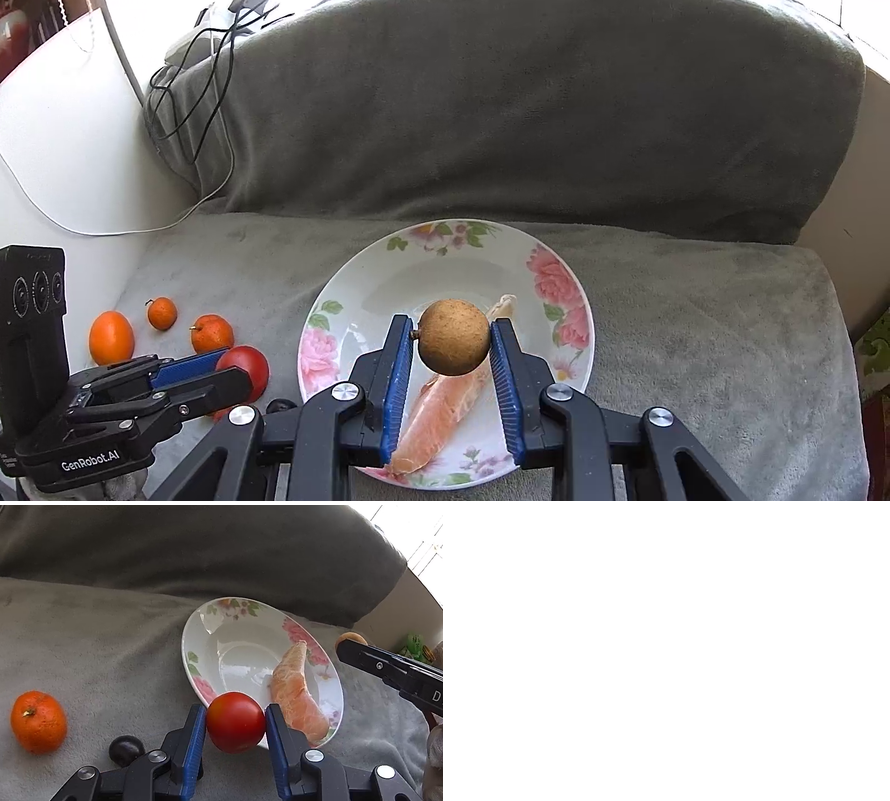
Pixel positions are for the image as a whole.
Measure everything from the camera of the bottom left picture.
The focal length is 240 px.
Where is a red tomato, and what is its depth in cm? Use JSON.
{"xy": [236, 721], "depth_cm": 11.0}
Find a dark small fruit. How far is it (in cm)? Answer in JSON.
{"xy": [126, 749], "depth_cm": 13.0}
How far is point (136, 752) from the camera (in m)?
0.132
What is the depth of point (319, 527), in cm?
27.9
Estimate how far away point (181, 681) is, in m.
0.201
